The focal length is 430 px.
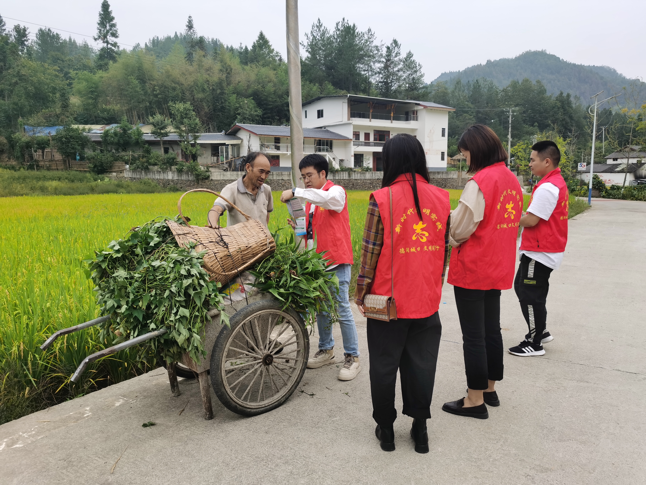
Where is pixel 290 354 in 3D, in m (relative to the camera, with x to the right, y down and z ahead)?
(-0.25, 0.85, 3.28)

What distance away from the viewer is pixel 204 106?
48125mm

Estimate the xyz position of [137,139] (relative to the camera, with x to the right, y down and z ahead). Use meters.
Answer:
(-14.60, -8.08, 33.81)

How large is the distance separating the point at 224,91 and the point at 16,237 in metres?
46.0

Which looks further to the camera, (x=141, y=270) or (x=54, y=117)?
(x=54, y=117)

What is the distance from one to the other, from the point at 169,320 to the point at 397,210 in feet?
4.50

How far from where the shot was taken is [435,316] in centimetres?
237

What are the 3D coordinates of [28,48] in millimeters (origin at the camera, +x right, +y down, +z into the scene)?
(-43679, -28817, 63688)

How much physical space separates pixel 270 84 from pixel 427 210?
53.1 meters

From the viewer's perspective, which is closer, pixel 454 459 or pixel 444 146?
pixel 454 459

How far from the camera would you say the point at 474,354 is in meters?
2.65

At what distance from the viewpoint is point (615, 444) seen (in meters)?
2.38

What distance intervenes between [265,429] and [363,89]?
6558cm

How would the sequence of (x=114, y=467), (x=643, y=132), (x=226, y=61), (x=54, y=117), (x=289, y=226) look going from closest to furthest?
(x=114, y=467), (x=289, y=226), (x=643, y=132), (x=54, y=117), (x=226, y=61)

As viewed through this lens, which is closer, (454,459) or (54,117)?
(454,459)

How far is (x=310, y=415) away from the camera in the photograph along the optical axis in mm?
2725

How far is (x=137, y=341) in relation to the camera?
227cm

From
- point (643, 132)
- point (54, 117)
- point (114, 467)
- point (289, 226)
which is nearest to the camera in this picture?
point (114, 467)

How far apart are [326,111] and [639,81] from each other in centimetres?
2642

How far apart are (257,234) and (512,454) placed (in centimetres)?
194

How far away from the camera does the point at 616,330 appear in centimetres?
423

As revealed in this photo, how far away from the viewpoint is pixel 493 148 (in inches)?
104

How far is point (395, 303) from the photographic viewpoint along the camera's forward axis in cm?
222
